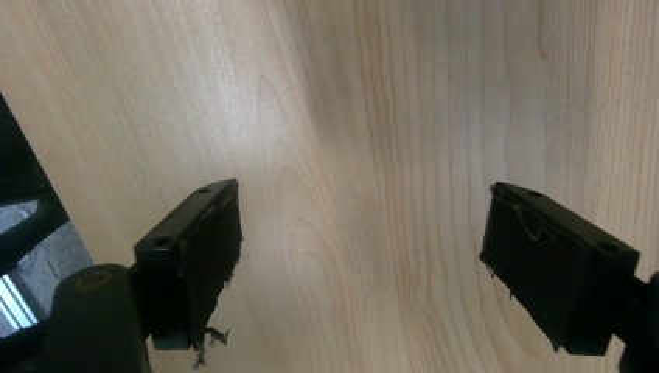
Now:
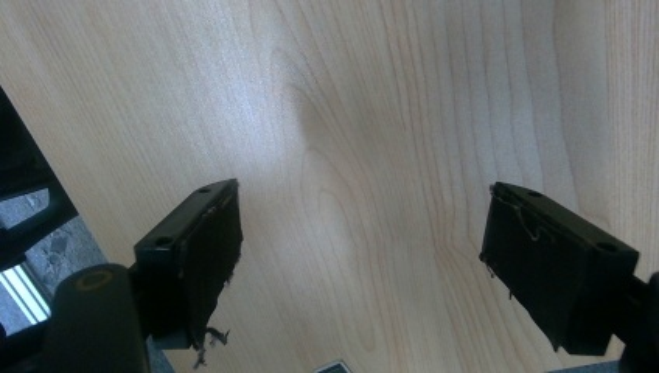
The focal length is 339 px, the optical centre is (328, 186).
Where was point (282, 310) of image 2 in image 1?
[265, 346]
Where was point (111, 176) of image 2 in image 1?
[123, 229]
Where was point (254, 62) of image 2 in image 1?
[258, 150]
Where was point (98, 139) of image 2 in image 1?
[115, 198]
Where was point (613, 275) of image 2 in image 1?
on the gripper
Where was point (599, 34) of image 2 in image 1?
[540, 152]
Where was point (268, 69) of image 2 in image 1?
[269, 155]
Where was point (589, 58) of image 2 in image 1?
[532, 169]
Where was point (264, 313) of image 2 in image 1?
[250, 347]
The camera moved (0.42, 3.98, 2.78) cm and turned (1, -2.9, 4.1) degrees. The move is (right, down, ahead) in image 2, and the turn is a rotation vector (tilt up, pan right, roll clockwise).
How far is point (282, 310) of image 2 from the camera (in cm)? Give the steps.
Same point in image 1: (265, 346)
Lens distortion: small
With the camera's turn undone = (265, 346) rotated by (-1, 2.9, -4.1) degrees = (294, 356)
Disparity in y = 356 − 310 = 46 px
Pixels from centre = 356 − 186 = 170 px
Depth = (focal length × move down − pixels from centre × move ahead) / disparity = (339 × 3.98 − 170 × 2.78) / 46 = (1349.22 − 472.6) / 46 = 876.62 / 46 = 19.1 cm
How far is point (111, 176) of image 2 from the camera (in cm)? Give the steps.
Same point in image 1: (123, 229)
Lens distortion: small
With the camera's turn undone = (123, 229) rotated by (-1, 2.9, -4.1) degrees = (149, 247)
Disparity in y = 247 − 176 = 71 px
Pixels from centre = 247 − 186 = 61 px
Depth = (focal length × move down − pixels from centre × move ahead) / disparity = (339 × 3.98 − 61 × 2.78) / 71 = (1349.22 − 169.58) / 71 = 1179.64 / 71 = 16.6 cm
